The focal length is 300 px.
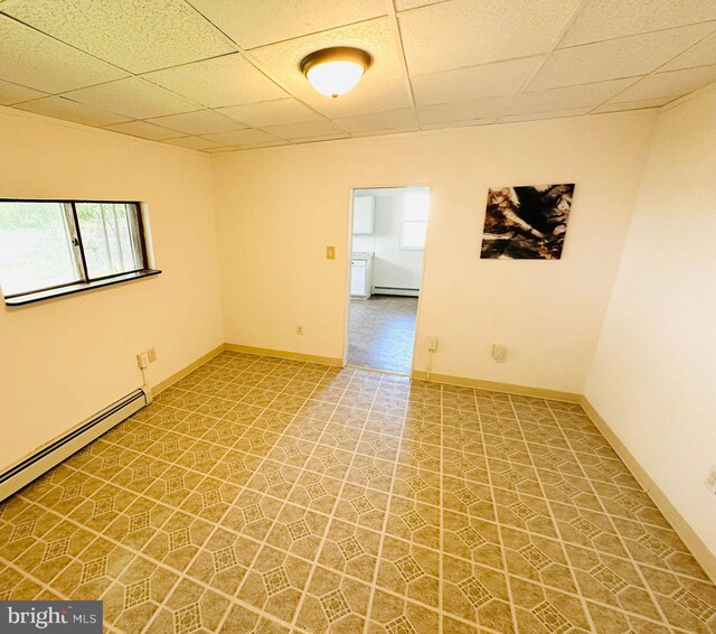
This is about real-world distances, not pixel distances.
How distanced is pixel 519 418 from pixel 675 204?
1.94 m

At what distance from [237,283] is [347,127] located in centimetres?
225

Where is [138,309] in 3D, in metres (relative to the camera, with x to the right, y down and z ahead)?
(-2.02, -0.07, 2.78)

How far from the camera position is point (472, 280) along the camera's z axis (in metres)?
2.99

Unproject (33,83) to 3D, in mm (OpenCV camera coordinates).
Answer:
(-1682, -1207, 1565)

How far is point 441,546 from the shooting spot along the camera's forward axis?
1646 millimetres

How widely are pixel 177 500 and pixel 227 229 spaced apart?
2857 mm

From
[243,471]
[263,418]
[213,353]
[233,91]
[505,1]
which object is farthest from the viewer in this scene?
[213,353]

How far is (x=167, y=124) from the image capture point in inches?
91.7

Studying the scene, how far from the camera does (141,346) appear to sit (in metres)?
2.85

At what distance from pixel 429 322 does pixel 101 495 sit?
2.91 metres

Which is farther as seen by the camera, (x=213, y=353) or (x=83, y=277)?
(x=213, y=353)

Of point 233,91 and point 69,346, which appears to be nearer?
point 233,91

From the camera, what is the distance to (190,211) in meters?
3.27

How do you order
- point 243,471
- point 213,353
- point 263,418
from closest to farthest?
point 243,471 → point 263,418 → point 213,353

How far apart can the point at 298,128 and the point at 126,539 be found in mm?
3034

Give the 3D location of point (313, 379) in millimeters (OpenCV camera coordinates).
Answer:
(-496, 697, 3396)

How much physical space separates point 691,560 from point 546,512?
0.67m

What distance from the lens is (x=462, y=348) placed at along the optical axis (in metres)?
3.20

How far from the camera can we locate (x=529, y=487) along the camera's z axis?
2.03 metres

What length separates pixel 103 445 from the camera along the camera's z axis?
233 centimetres

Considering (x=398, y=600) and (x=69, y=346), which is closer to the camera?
(x=398, y=600)

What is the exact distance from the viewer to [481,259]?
291 cm
